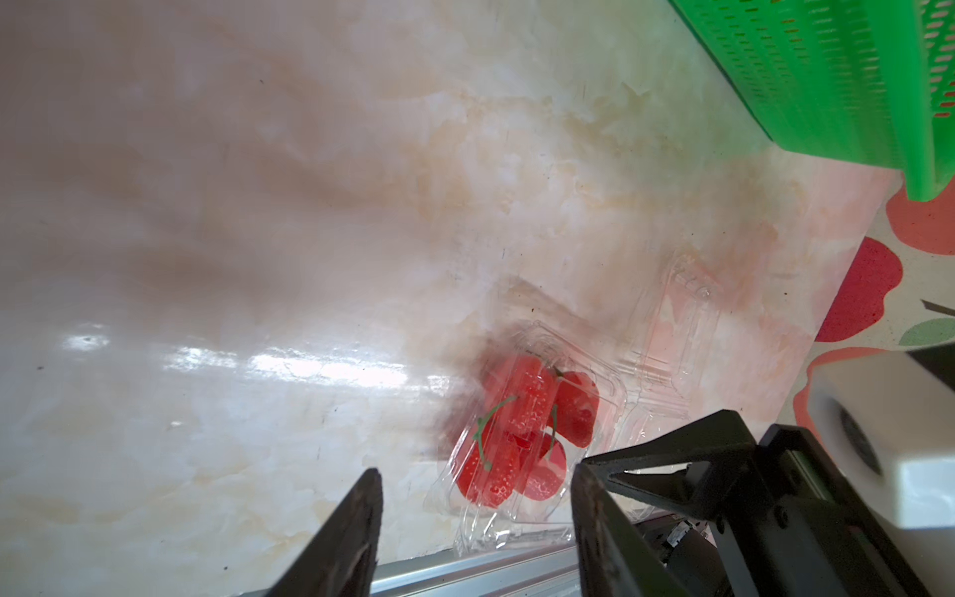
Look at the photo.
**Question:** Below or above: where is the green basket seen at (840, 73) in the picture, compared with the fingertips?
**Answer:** above

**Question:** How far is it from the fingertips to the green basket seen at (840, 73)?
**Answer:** 266 mm

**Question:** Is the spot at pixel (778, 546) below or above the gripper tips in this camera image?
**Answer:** below

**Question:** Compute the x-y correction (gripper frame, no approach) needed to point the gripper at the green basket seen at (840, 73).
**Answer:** 196 mm right and 106 mm up

